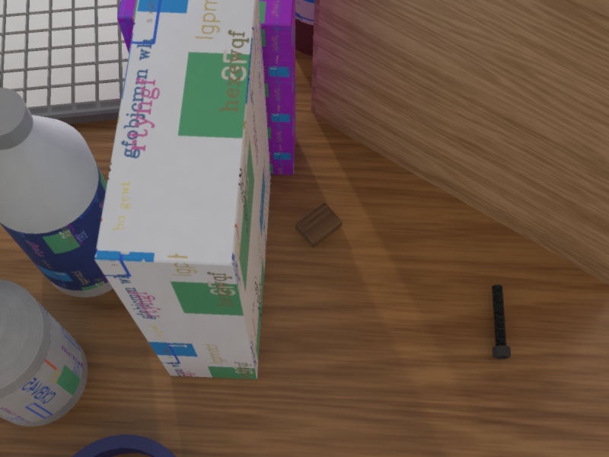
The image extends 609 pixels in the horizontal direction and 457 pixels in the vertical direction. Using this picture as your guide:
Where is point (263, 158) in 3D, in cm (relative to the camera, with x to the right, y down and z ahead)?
(-2.7, -4.6, 49.9)

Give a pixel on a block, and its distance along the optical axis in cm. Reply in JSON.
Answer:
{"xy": [318, 225], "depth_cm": 56.5}

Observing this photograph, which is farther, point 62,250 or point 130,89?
point 62,250

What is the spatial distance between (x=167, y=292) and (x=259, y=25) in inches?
6.12

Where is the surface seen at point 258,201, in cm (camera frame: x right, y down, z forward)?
(-2.8, -1.7, 46.7)

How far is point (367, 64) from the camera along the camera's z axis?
516 millimetres

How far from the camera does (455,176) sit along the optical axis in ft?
1.85

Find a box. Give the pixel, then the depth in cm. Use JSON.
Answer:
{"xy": [192, 186], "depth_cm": 34.4}

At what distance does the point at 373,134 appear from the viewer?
1.919ft

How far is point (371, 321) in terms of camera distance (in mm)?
547

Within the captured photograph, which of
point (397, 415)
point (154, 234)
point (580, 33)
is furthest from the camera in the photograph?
point (397, 415)

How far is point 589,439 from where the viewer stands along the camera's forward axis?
51.4cm

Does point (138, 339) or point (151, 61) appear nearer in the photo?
point (151, 61)

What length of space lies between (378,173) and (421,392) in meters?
0.17

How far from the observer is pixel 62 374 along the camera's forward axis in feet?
1.56

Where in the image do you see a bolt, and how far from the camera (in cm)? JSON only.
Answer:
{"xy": [499, 324], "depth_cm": 53.7}

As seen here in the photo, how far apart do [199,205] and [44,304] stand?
26.1 centimetres

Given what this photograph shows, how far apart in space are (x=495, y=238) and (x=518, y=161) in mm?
88

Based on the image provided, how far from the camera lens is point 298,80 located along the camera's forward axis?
63.1 centimetres

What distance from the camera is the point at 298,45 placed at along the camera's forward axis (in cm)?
63.7
